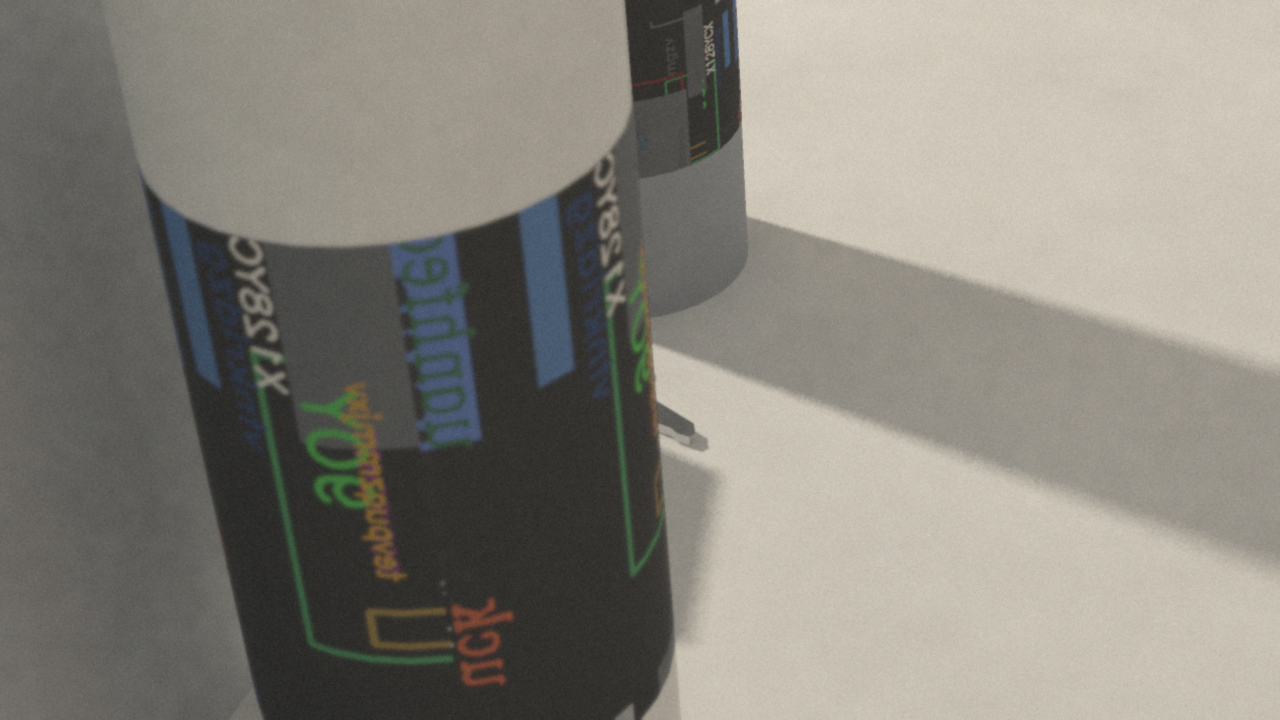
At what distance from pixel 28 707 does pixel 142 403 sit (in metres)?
0.057

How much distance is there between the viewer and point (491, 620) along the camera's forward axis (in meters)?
0.366

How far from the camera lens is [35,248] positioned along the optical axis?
37.8 centimetres

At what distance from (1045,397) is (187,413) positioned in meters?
0.206

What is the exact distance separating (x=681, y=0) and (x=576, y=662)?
200mm

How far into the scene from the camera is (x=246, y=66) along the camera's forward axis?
0.310 metres

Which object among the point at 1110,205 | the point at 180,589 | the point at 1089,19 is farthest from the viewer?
the point at 1089,19

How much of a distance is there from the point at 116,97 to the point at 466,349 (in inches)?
3.75

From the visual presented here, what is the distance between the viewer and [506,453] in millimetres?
349

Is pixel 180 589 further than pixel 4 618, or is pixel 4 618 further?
pixel 180 589

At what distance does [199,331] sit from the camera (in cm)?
34.8

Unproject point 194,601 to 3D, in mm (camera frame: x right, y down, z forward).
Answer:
(-86, 46, 445)

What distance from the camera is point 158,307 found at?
1.365ft

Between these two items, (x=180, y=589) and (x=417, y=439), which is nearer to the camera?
(x=417, y=439)

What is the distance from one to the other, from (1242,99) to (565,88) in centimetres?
36.4

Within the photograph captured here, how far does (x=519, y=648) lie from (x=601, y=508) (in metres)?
0.026

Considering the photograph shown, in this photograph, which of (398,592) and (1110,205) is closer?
(398,592)

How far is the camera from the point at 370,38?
0.306 m

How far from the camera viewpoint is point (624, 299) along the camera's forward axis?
357mm

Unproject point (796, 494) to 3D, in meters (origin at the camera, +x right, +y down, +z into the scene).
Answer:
(0.035, 0.030, 0.512)

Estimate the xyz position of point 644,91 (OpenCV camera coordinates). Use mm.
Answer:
(1, -62, 537)

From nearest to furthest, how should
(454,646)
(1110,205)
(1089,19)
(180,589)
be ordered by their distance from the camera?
(454,646) < (180,589) < (1110,205) < (1089,19)

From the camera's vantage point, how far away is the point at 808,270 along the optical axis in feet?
1.922
